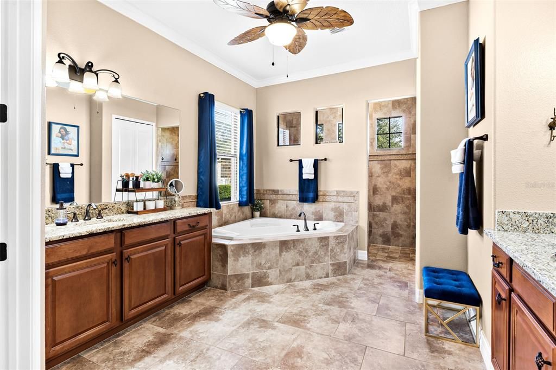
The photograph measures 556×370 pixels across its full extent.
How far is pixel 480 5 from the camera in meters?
2.06

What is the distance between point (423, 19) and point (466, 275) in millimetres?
2381

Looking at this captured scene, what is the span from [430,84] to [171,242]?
2886 mm

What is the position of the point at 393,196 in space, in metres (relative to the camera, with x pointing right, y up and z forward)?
(2.12, -0.21, 5.07)

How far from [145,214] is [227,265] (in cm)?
103

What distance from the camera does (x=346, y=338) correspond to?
2154 millimetres

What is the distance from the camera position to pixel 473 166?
218 cm

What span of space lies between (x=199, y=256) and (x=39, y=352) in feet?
6.12

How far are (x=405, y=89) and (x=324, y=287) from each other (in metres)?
2.98

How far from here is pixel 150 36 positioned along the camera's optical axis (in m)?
3.09

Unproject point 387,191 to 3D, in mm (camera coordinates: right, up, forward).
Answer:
(2021, -125, 5121)

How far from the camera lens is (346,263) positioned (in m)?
3.58

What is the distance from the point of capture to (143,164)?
2.99 metres

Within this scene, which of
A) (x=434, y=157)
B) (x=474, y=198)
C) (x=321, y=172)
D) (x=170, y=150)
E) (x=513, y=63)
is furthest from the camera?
(x=321, y=172)

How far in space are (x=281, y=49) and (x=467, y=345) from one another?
3.75 metres

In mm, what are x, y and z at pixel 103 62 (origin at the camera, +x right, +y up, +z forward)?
(-1653, 1164, 2625)

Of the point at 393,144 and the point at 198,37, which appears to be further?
the point at 393,144

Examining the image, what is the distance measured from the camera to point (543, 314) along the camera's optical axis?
1036 mm

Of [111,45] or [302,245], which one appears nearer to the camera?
[111,45]

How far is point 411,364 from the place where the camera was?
1.84 metres

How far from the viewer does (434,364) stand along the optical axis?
72.7 inches

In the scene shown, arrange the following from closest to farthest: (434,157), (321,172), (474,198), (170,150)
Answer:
(474,198) < (434,157) < (170,150) < (321,172)

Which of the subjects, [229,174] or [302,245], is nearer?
[302,245]
